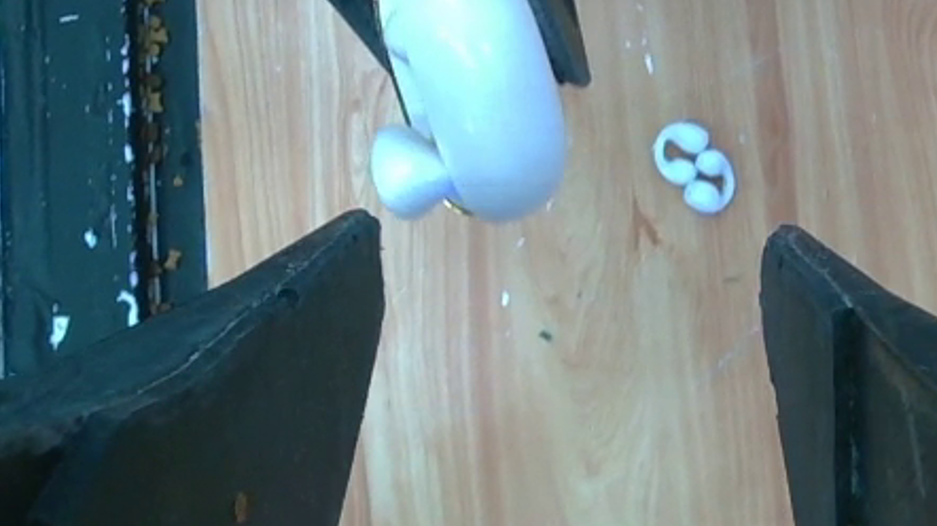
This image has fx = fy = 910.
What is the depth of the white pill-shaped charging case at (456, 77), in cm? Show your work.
Physical size ≈ 2.8 cm
Edge pixels: (392, 76), (554, 80)
Size in pixels = √((554 - 392)² + (80 - 76)²) = 162 px
Depth = focal length · physical size / size in pixels = 910 · 2.8 / 162 = 15.7 cm
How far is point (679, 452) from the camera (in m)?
0.41
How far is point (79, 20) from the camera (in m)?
0.43
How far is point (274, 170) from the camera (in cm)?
42.4
